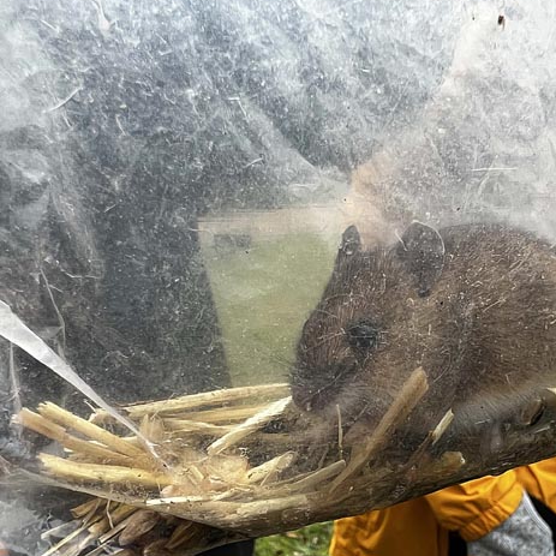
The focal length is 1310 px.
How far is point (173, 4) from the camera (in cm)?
28.0
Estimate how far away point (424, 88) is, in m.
0.29
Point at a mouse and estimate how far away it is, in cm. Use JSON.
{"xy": [442, 324], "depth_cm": 30.8}
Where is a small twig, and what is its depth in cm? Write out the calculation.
Pixel: (197, 400)
Endpoints: (91, 419), (286, 386)
Span in pixels = √((286 - 91)² + (419 - 386)²) = 198 px
True span ≈ 4.5 cm
Depth = focal length × true span / span in pixels = 1310 × 4.5 / 198 = 29.8 cm
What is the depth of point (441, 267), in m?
0.31
